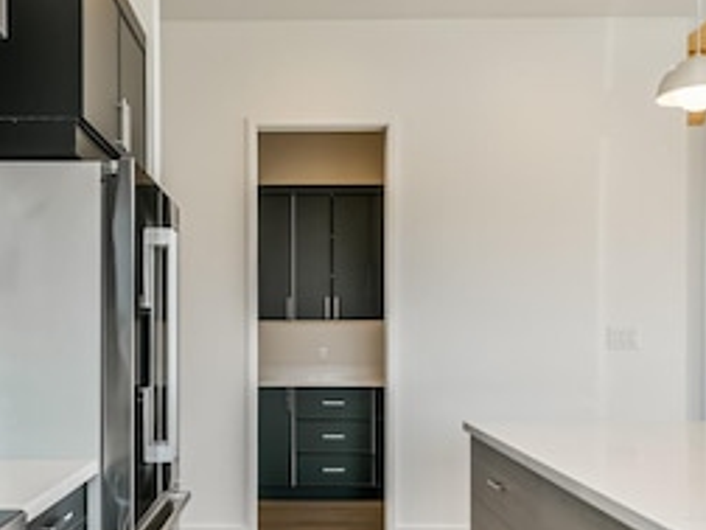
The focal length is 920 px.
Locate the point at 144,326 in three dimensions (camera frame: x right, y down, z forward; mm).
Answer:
(-604, 180, 2601)

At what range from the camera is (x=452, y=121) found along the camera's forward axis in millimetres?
5043

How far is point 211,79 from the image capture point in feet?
16.3

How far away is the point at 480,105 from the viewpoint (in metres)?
5.06

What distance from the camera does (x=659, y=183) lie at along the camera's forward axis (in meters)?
5.06

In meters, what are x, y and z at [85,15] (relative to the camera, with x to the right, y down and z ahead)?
(-0.71, -0.65, 2.43)

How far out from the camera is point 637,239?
5.04m

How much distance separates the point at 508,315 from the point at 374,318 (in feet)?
5.28

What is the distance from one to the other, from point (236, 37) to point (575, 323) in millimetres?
2366

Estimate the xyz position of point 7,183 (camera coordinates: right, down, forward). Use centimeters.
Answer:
(-89, -21, 233)

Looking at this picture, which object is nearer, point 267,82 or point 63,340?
point 63,340

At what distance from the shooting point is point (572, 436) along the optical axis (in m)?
2.95

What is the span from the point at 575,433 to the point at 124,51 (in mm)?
1923

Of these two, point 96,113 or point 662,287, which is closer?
point 96,113

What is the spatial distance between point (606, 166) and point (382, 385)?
86.5 inches

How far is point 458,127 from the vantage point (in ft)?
16.5

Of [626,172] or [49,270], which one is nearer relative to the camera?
[49,270]

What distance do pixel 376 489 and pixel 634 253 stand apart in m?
2.45

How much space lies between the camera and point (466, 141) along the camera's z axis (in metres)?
5.04

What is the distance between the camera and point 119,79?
2.88 meters

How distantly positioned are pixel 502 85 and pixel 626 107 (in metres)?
0.66
